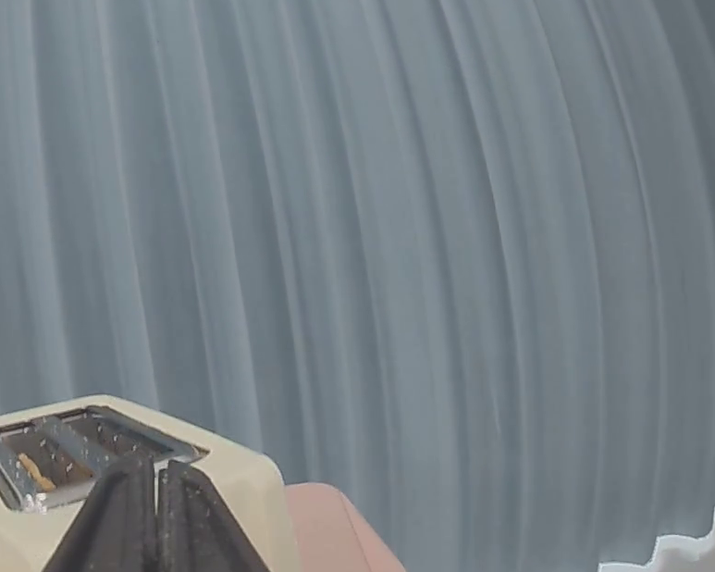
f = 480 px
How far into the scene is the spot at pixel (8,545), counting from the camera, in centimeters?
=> It's 12.7 centimeters away.
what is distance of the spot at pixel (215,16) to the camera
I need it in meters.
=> The camera is 0.946 meters from the spot at pixel (215,16).
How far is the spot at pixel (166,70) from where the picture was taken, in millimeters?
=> Close to 929 millimeters.
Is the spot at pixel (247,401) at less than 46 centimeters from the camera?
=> No
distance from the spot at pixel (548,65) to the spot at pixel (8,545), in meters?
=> 1.286 meters
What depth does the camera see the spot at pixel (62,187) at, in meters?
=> Close to 0.872 meters.
